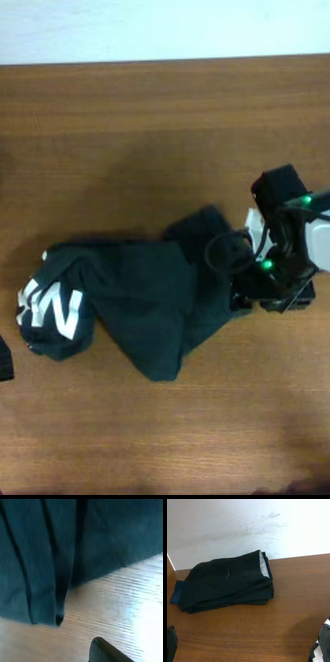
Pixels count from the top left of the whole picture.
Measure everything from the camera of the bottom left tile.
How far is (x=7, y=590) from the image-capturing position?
0.113 m

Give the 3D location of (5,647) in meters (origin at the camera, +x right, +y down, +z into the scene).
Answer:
(-0.063, 0.056, 0.150)

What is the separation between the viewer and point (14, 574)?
10.8cm

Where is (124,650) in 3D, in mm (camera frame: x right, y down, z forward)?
(27, 45, 133)

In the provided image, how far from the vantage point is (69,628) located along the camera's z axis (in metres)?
0.130

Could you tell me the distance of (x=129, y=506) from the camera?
87 mm

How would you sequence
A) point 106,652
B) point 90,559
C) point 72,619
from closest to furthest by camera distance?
1. point 106,652
2. point 90,559
3. point 72,619

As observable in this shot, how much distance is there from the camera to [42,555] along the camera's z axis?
10.0 centimetres

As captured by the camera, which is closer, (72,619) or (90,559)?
(90,559)

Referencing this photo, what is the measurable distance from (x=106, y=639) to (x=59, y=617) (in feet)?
0.111

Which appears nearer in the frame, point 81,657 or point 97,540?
point 97,540

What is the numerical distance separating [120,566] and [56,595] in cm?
3.9

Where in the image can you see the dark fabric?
(0,548)

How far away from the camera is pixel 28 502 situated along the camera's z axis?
0.089 meters

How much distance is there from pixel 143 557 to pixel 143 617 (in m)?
0.038

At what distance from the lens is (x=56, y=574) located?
10.5 cm

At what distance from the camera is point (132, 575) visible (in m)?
0.106
